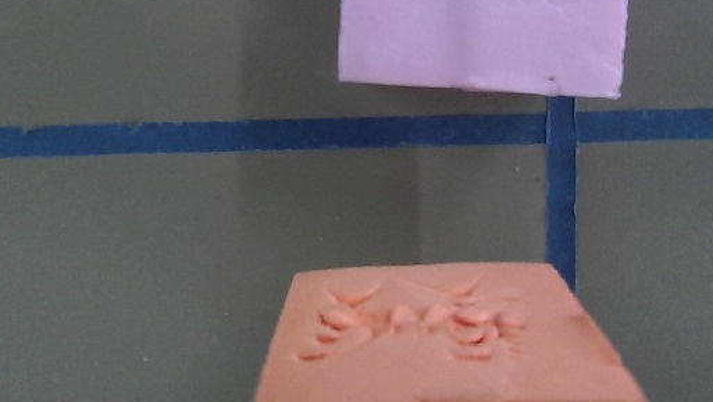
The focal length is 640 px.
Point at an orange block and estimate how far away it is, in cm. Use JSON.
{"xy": [446, 355], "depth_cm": 11.1}
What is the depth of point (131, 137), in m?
0.200
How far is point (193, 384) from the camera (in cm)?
20.8
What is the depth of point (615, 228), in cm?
20.4
